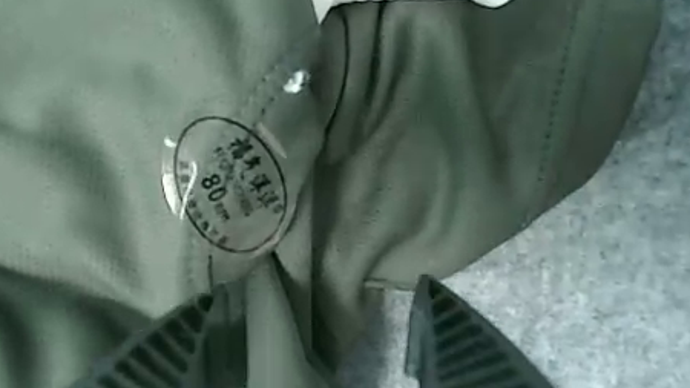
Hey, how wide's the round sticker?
I'd estimate 3.0 centimeters.

